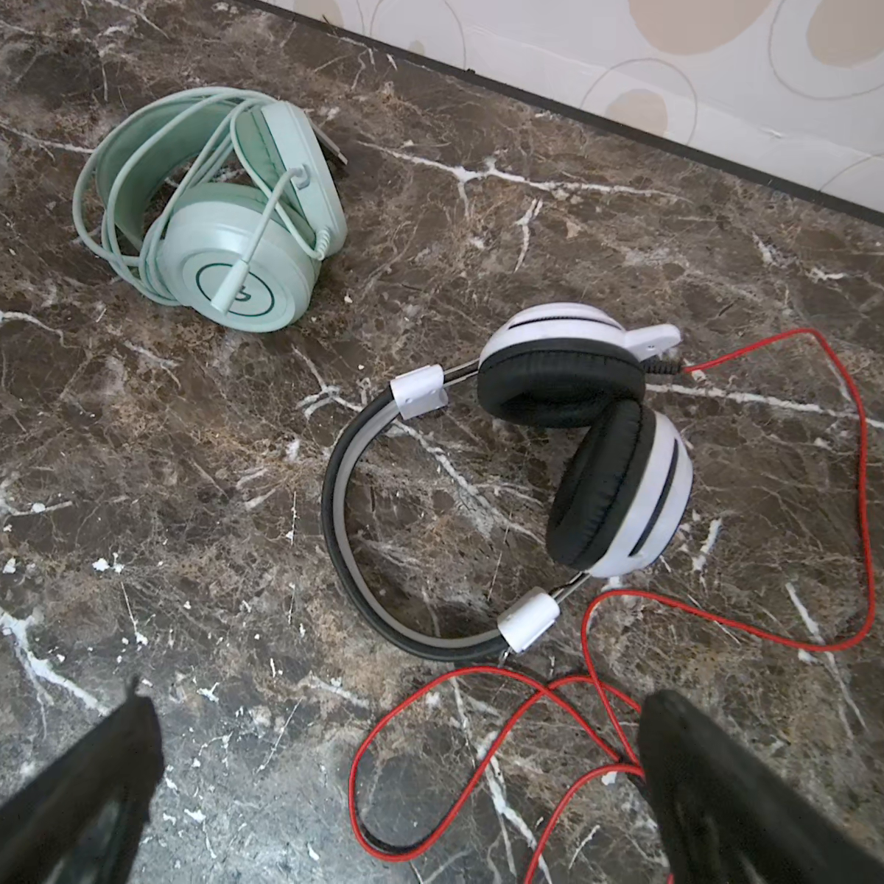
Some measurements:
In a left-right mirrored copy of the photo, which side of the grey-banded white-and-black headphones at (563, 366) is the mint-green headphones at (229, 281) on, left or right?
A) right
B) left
A

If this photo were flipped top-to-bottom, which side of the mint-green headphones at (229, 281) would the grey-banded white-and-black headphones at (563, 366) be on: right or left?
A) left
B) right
B

